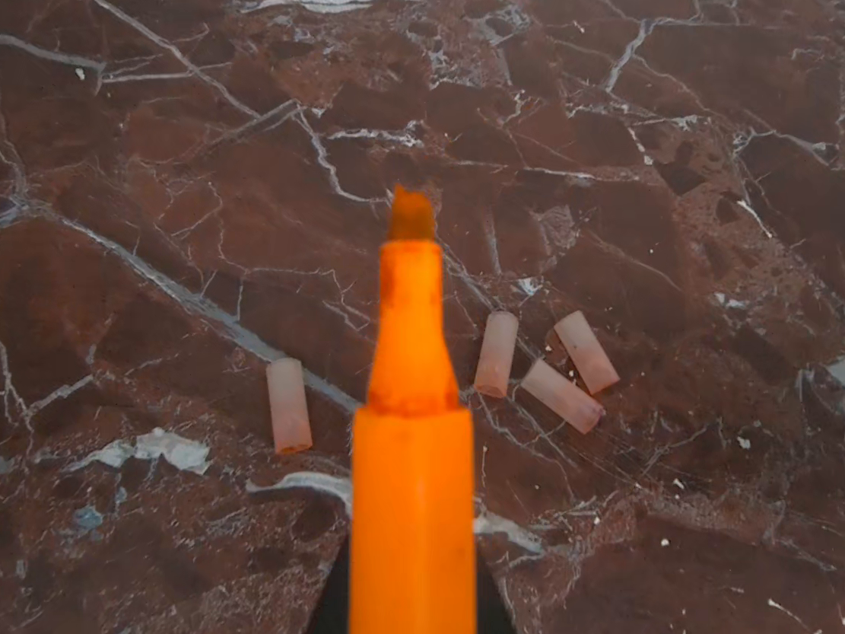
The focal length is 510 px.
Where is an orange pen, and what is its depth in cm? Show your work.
Pixel: (413, 548)
Edge pixels: (353, 458), (474, 458)
Apparent size = 474 - 353 = 121 px
True size ~ 1.6 cm
Depth = focal length * true size / apparent size = 510 * 1.6 / 121 = 6.7 cm
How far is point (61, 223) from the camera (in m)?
0.257
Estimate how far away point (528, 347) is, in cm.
25.7
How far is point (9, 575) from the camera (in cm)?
19.4
